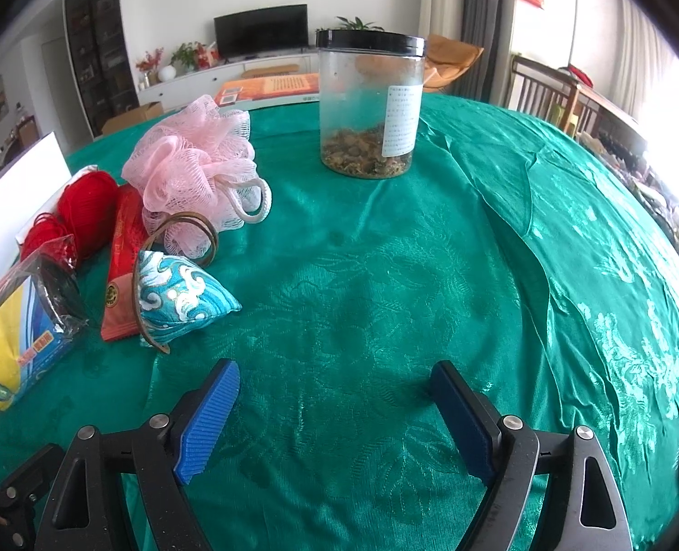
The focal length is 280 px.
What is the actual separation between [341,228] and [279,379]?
0.100m

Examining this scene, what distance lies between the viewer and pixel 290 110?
34.2cm

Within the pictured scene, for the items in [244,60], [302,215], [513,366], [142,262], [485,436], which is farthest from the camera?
[244,60]

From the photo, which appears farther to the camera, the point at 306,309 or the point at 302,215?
the point at 302,215

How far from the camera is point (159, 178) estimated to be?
0.117m

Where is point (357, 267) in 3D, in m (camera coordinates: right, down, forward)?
(0.010, -0.004, 0.153)

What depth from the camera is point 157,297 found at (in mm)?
97

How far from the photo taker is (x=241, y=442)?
0.307 ft

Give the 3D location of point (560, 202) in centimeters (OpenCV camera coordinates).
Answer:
(22.6, -7.7, 21.7)

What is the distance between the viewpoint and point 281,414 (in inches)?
4.03

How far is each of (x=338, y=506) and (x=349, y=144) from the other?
0.726ft

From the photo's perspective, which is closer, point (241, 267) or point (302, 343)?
point (302, 343)

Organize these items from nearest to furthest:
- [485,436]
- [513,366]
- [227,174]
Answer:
[485,436], [513,366], [227,174]

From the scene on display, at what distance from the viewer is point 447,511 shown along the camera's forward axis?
74mm

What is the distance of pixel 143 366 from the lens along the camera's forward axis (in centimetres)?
11.1

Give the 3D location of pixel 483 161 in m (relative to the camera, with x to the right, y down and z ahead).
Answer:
(0.149, -0.119, 0.249)

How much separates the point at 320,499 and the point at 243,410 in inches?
1.90

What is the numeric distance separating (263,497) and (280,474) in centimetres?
1.2

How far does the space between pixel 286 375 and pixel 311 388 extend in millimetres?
12

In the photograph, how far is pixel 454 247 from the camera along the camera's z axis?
0.164 meters

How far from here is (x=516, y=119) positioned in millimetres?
410

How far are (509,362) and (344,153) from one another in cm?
18.3

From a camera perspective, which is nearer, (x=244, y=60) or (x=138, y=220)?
(x=138, y=220)
